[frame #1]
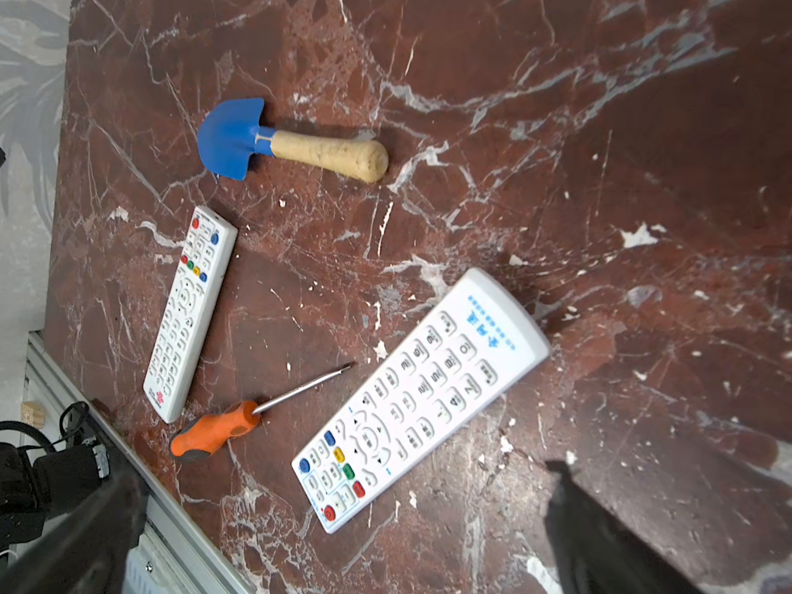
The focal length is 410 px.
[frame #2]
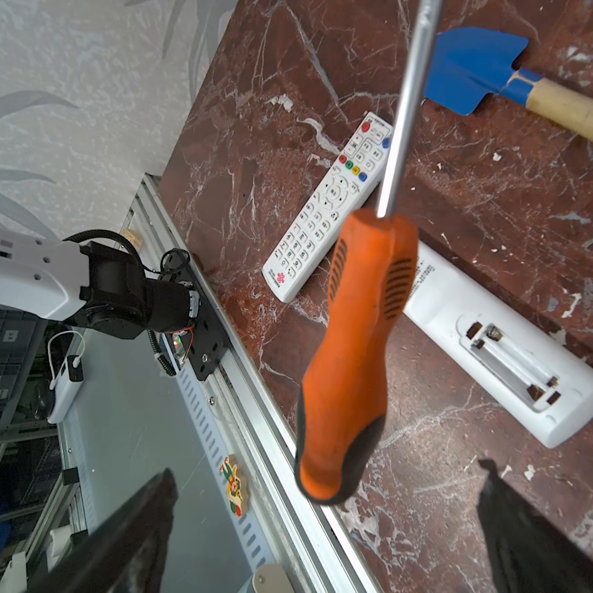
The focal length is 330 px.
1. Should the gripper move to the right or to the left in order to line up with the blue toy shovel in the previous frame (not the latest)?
left
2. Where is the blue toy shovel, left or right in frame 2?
right
